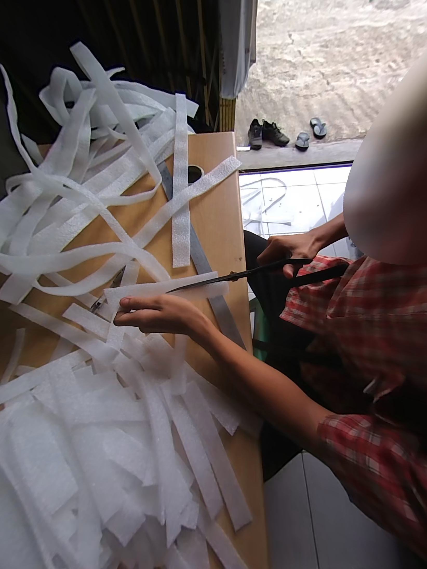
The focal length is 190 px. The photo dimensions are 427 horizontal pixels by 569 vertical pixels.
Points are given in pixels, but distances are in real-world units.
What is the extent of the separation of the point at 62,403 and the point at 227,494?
0.268m

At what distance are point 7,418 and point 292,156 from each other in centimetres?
191.6

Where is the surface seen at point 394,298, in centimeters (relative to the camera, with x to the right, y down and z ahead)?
(21.2, 1.7, 21.7)

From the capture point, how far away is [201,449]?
280 millimetres

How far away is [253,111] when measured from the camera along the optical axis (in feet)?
5.715

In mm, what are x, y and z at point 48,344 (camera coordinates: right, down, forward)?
(-315, 115, 353)

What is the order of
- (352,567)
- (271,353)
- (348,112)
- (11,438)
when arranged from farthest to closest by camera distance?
(348,112)
(352,567)
(271,353)
(11,438)

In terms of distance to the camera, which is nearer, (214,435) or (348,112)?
(214,435)

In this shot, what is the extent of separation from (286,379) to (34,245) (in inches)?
18.38

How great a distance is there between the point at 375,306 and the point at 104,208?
1.512 feet

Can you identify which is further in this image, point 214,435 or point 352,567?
point 352,567

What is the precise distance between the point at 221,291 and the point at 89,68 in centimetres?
57.8

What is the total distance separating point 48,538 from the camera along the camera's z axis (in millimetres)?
197

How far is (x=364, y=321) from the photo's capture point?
0.811ft

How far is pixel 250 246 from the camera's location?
2.128 feet

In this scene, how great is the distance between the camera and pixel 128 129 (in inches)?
17.09

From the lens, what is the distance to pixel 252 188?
53.48 inches

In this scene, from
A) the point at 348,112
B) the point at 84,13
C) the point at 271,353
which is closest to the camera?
the point at 271,353

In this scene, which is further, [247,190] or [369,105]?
[369,105]

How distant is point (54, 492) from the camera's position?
0.702 feet

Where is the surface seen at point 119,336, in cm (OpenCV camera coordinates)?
(-16.8, 9.3, 33.1)

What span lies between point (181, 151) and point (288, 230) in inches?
38.40

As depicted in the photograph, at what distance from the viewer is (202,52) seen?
0.773 meters
